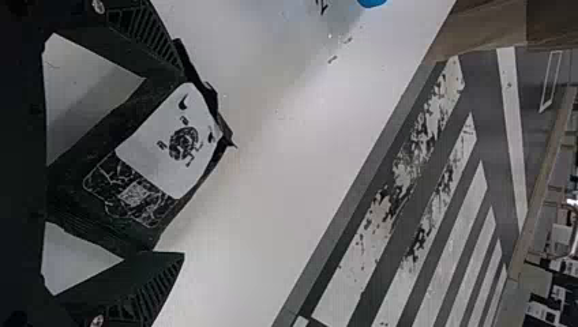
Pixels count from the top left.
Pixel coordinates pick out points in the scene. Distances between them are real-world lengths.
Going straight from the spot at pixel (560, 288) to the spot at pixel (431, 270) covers 670 cm.
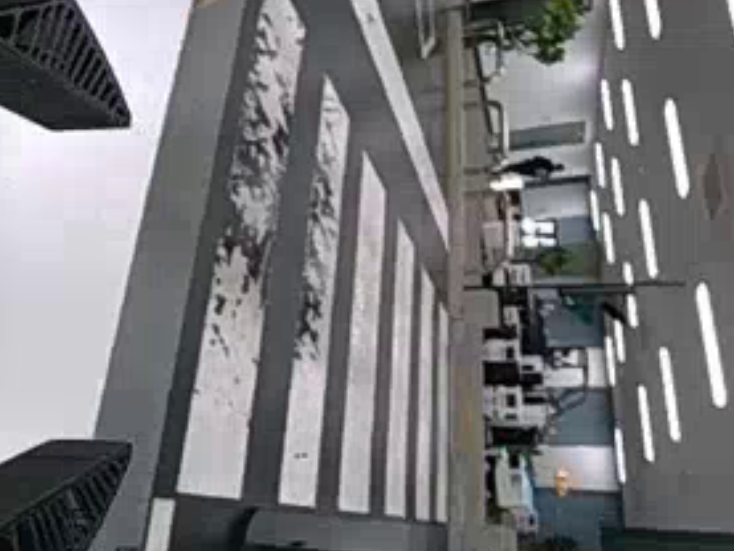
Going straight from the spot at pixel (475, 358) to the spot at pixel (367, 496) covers 406 cm.
